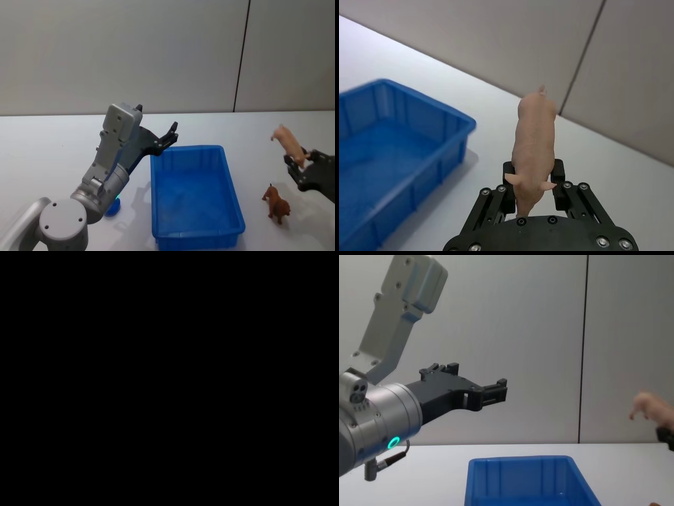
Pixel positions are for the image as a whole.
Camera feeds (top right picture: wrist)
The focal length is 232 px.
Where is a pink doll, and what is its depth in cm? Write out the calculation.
Location: (534, 139)
Opposite edges: (512, 150), (554, 152)
Size in the image = sqrt((554 - 512)**2 + (152 - 150)**2) = 42 px
Actual size ~ 2.9 cm
Distance from the camera = focal length * actual size / size in the image = 232 * 2.9 / 42 = 16.0 cm
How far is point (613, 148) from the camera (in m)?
0.48
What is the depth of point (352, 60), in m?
0.52
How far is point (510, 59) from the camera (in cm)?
54.3
